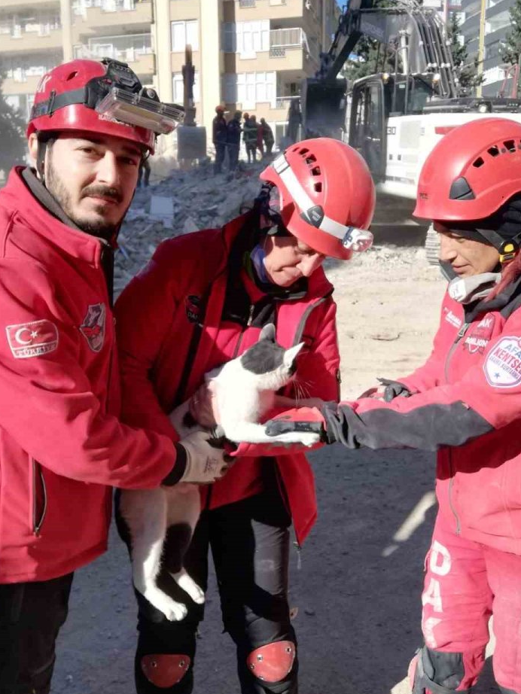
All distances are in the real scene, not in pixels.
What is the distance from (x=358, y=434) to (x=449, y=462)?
1.45 feet

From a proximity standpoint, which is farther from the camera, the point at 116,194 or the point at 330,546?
the point at 330,546

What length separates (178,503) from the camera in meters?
2.30

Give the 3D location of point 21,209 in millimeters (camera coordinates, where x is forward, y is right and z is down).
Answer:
(1837, -627, -360)

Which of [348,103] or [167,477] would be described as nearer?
[167,477]

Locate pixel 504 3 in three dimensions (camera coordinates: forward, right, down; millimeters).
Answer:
(72108, 24979, -35245)

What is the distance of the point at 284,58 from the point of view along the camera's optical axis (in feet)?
130

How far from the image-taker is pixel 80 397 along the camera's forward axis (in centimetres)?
177

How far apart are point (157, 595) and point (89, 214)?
4.11ft

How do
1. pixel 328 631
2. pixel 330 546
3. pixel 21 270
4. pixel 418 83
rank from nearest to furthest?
1. pixel 21 270
2. pixel 328 631
3. pixel 330 546
4. pixel 418 83

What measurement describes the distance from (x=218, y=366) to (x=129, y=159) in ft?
2.44

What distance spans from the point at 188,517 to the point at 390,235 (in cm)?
1422

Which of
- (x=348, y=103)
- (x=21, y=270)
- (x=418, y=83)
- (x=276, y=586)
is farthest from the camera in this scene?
(x=348, y=103)

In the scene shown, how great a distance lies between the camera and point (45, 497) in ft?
6.09

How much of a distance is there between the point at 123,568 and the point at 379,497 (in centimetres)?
180

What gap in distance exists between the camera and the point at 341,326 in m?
9.05

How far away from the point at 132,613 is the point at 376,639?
4.10 feet

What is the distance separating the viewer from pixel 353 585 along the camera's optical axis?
153 inches

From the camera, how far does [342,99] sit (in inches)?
733

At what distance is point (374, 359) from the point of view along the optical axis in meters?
7.62

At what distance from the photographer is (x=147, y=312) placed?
232cm

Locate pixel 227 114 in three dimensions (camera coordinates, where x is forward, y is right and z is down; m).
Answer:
(29.05, -1.36, -9.62)

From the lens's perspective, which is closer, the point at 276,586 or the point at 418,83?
the point at 276,586
